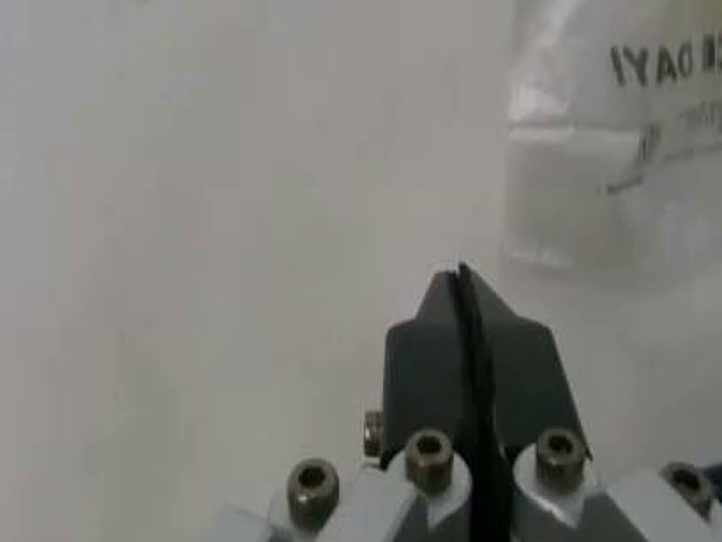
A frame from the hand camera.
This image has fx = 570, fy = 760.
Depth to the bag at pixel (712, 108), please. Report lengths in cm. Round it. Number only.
34
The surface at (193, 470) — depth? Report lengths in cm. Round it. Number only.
39
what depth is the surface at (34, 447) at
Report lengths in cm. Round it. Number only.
37
